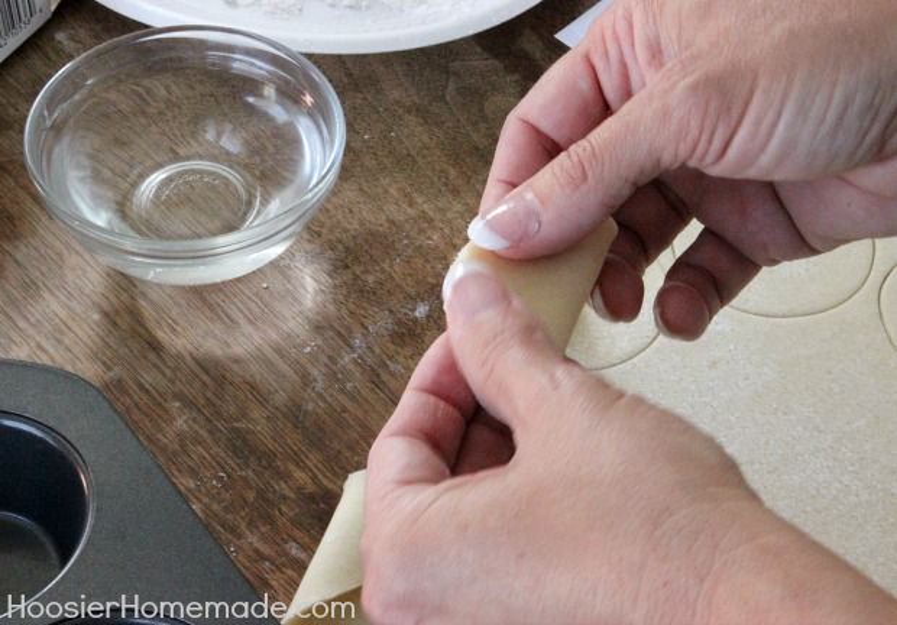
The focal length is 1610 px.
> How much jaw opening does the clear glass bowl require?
0.115 m
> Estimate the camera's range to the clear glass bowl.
0.594 m
